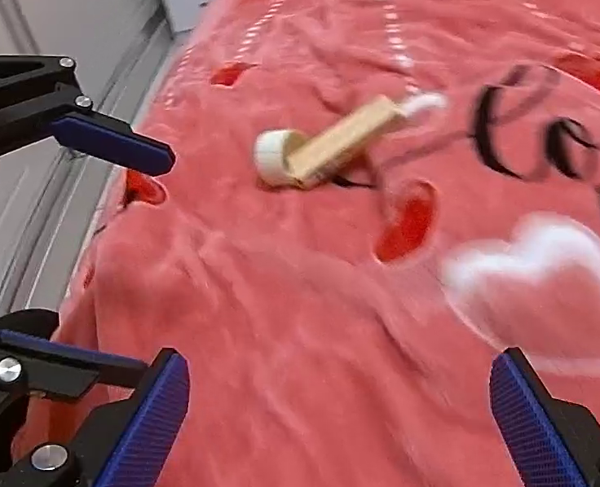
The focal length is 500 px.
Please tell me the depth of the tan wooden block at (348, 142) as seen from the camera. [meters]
0.349

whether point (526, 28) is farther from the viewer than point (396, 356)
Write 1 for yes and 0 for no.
1

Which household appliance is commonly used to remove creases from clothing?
A clothes iron.

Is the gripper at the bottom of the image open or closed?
It is open.

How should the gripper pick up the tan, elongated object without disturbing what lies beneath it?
Grasp it gently across its narrow sides and lift it straight up, so that the fabric is not pinched.

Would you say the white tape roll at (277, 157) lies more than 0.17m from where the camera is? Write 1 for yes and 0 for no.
1

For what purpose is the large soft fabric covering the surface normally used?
Keeping a person warm.

